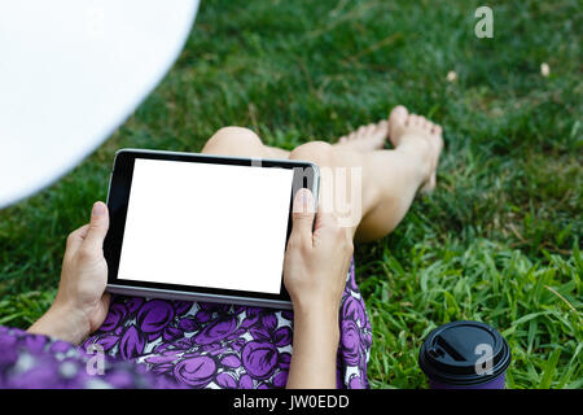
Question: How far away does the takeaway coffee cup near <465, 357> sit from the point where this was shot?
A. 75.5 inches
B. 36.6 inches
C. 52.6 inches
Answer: B

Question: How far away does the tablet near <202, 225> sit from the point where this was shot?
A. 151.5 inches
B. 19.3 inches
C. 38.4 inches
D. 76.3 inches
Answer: C

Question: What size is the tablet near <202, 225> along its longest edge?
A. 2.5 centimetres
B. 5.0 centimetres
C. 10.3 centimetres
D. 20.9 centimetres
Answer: D

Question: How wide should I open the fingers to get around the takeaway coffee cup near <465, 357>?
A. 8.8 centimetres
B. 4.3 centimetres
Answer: A

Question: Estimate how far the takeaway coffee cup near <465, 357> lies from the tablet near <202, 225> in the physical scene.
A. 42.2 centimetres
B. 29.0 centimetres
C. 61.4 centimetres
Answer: B

